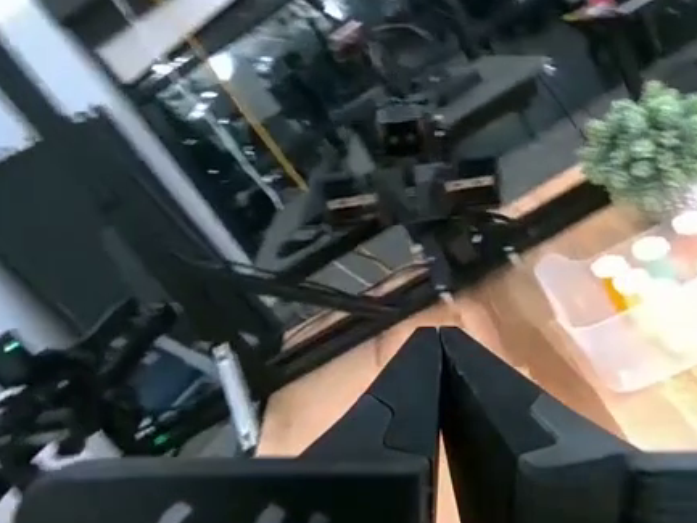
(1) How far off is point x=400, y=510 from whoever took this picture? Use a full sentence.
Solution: Looking through the camera, point x=400, y=510 is about 36 millimeters away.
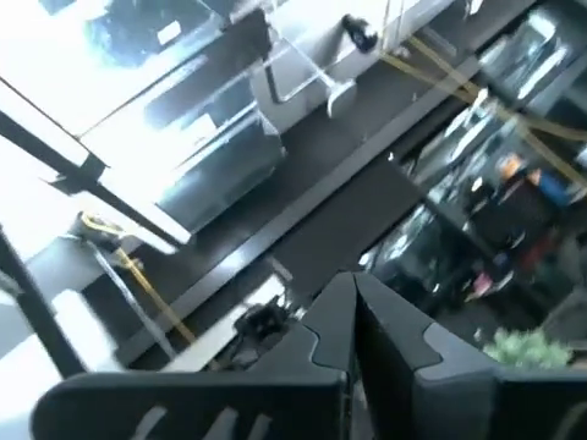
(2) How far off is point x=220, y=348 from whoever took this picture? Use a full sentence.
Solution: Looking through the camera, point x=220, y=348 is about 3808 millimeters away.
